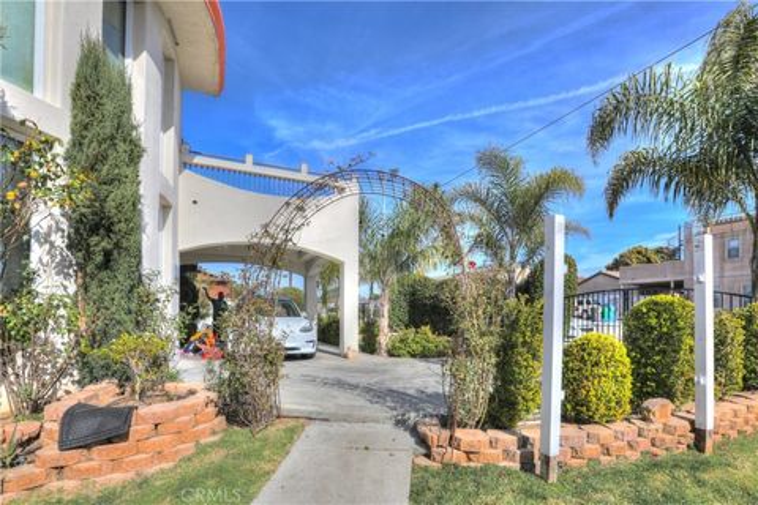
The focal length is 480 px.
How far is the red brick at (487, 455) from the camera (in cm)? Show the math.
Endpoints: (468, 455), (502, 456)
True size ≈ 30.9 cm
Size in the image = √((502 − 468)² + (456 − 455)²) = 34 px
Distance from the camera = focal length × true size / size in the image = 480 × 30.9 / 34 = 436.2 cm
